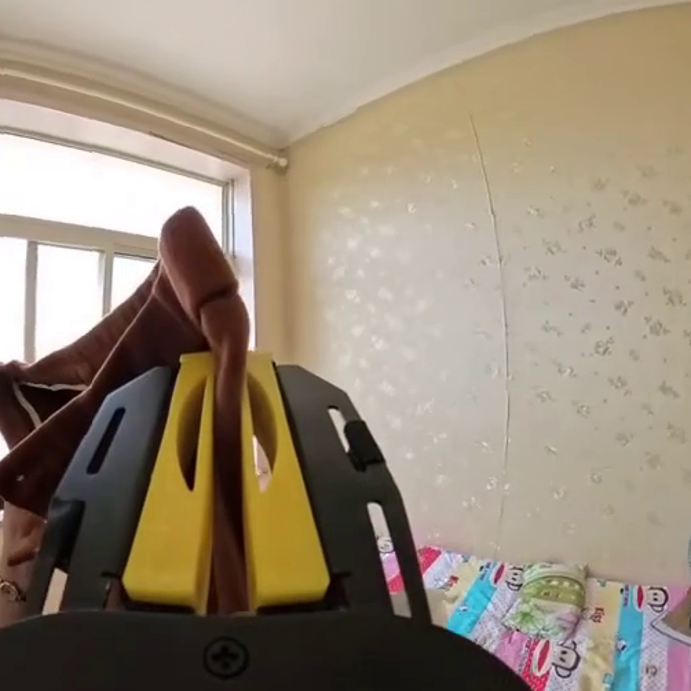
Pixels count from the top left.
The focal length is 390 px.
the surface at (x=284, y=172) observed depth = 2.74 m
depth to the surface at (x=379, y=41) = 1.81 m
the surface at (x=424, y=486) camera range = 2.04 m
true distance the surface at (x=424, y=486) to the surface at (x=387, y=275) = 1.17 m
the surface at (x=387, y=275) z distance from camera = 2.26 m
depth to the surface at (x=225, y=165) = 2.39 m
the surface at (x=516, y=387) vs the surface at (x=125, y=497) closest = The surface at (x=125, y=497)
